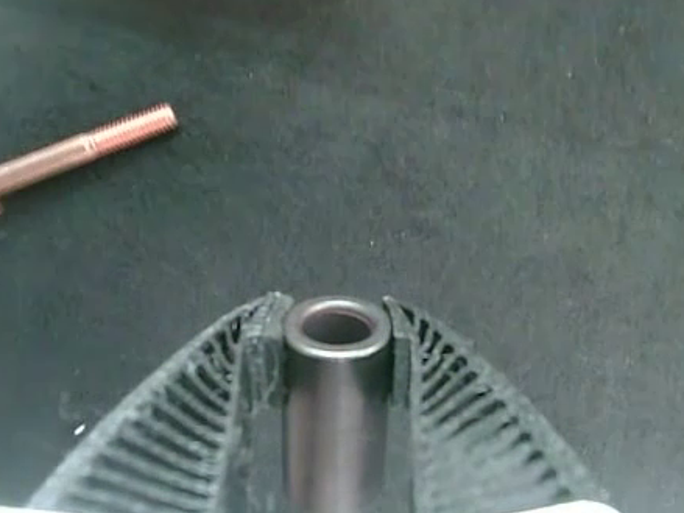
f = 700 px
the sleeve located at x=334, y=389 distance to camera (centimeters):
11.9
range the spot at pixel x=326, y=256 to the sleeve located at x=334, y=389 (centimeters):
12.3
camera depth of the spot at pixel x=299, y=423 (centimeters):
12.7
